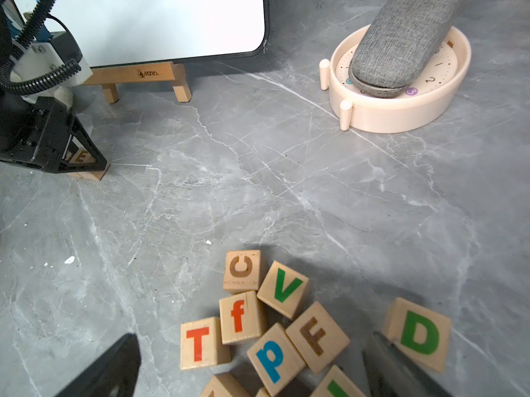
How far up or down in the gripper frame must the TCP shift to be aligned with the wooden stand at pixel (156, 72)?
Up 98 mm.
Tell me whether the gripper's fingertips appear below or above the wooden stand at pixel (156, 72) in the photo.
Below.
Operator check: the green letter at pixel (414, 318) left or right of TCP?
Right.
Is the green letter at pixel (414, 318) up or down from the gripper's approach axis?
Down.
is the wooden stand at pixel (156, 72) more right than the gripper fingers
No.
